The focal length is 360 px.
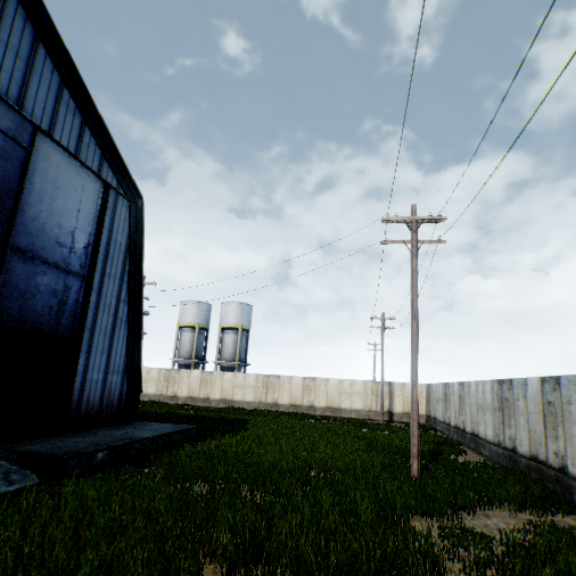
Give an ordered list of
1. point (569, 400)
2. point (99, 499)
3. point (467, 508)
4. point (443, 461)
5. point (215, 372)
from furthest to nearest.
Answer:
point (215, 372)
point (443, 461)
point (569, 400)
point (467, 508)
point (99, 499)

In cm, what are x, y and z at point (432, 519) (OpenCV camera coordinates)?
(352, 567, 850)

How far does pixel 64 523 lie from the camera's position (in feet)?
20.5

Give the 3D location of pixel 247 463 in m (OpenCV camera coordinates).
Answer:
(-1.34, 5.91, 11.91)

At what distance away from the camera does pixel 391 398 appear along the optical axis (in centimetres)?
3423

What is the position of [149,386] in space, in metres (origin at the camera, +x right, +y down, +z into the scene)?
(-14.94, 10.79, 39.33)

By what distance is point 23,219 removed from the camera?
1270 centimetres

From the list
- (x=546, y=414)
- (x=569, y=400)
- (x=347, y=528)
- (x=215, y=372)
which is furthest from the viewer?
(x=215, y=372)

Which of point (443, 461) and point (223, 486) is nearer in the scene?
point (223, 486)

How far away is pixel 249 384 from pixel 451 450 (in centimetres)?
2302

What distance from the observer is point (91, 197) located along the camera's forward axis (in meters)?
15.8

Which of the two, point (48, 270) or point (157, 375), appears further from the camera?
point (157, 375)

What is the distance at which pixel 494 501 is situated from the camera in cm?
958

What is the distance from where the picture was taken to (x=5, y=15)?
40.3ft

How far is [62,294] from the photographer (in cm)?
1421

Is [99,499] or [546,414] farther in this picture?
[546,414]

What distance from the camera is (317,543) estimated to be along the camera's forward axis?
6.05 metres

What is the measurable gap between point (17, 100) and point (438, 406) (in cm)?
3026

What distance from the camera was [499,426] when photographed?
15641 millimetres

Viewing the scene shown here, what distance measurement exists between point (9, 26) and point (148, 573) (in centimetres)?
1602

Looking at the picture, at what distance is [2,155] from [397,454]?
1899cm

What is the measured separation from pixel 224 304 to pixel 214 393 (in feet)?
41.2

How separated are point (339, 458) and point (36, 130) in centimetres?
1565
